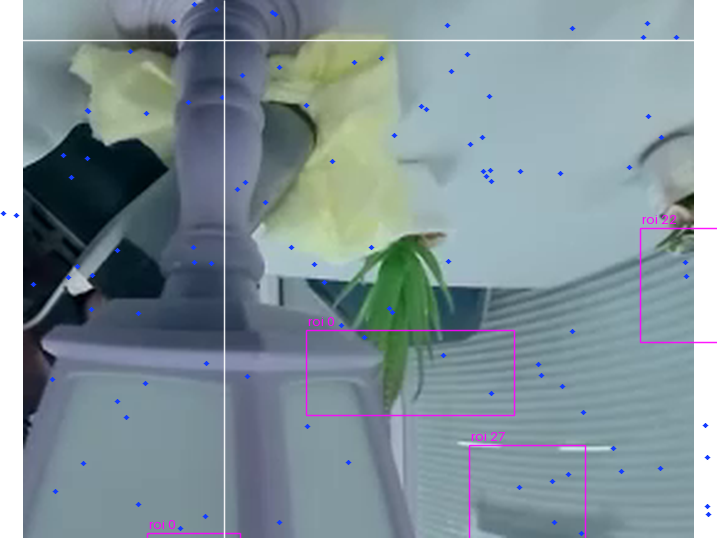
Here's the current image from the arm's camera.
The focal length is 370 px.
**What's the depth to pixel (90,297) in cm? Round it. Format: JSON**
{"answer_cm": 9}

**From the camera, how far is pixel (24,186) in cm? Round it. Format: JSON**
{"answer_cm": 9}

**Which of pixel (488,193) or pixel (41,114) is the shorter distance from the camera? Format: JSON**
{"answer": "pixel (41,114)"}

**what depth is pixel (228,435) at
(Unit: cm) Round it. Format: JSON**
{"answer_cm": 4}

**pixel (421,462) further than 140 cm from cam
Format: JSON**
{"answer": false}

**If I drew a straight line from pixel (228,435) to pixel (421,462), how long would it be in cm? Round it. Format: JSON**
{"answer_cm": 118}

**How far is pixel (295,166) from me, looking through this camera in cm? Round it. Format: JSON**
{"answer_cm": 10}

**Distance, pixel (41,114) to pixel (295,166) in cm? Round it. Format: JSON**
{"answer_cm": 14}

